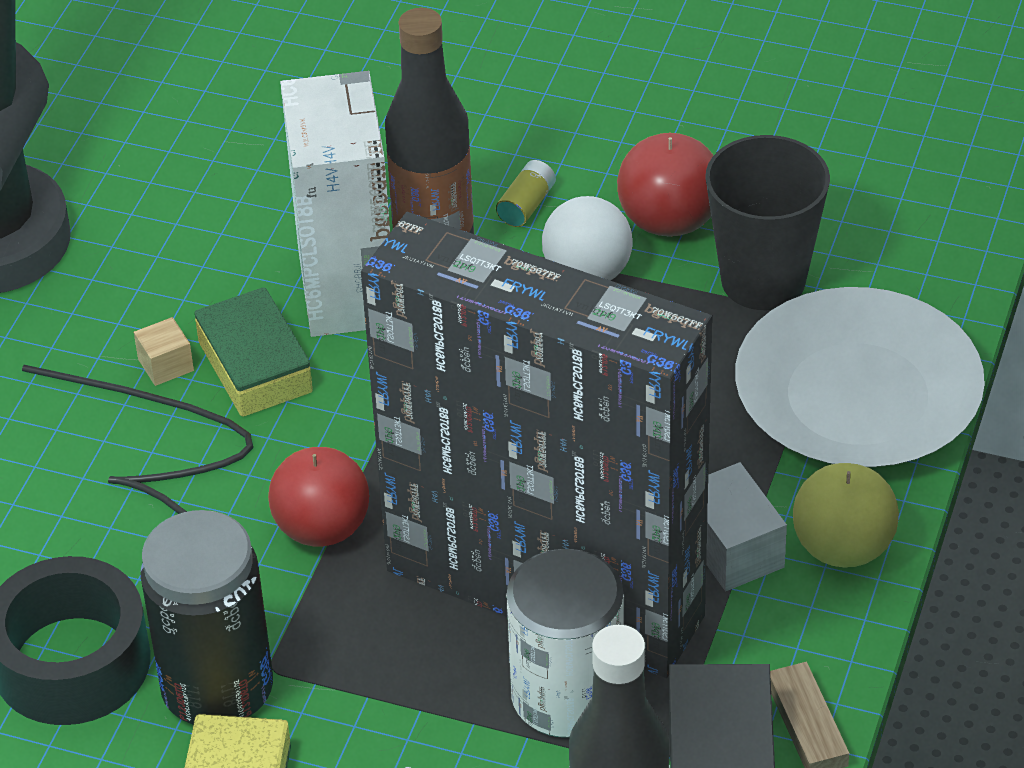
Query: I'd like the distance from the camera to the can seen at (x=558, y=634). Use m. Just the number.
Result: 1.99
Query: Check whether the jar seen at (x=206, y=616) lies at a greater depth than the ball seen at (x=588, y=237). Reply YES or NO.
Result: NO.
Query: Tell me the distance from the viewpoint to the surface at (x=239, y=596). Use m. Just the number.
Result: 2.00
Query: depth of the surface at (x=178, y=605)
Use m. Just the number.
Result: 2.00
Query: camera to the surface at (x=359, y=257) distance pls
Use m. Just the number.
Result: 2.28
